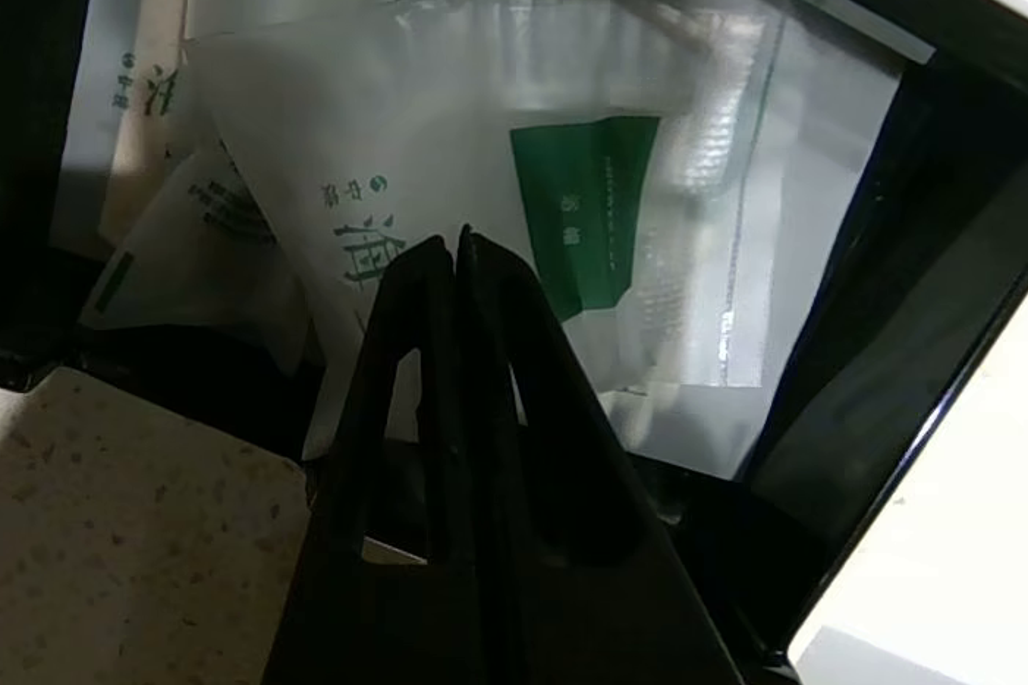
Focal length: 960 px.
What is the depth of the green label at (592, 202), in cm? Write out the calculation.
True size: about 3.1 cm
Edges: (583, 122), (606, 309)
Size in the image = sqrt((606 - 583)^2 + (309 - 122)^2) = 188 px
Distance from the camera = focal length * true size / size in the image = 960 * 3.1 / 188 = 15.8 cm
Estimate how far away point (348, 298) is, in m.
0.136
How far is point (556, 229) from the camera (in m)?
0.145
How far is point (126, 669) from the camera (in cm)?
21.0
